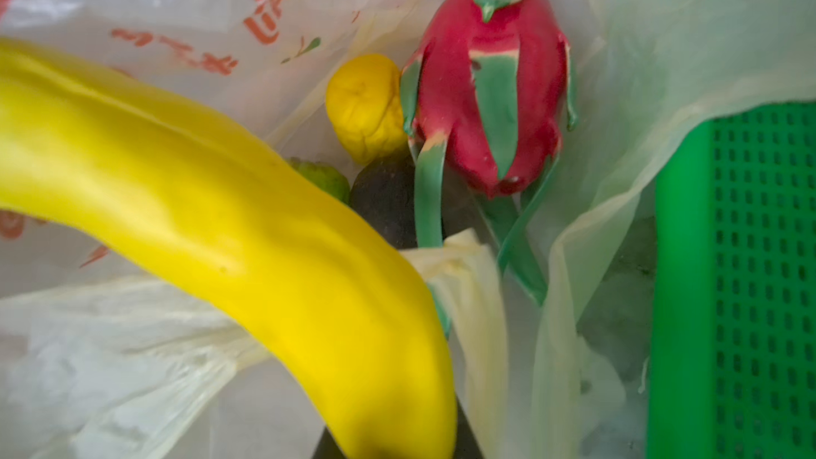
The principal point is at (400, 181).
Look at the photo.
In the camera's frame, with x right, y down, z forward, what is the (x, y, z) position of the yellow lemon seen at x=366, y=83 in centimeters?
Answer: (-1.9, -6.0, 23.3)
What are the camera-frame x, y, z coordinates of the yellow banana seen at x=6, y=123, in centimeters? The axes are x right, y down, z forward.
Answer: (-6.4, -1.0, 6.1)
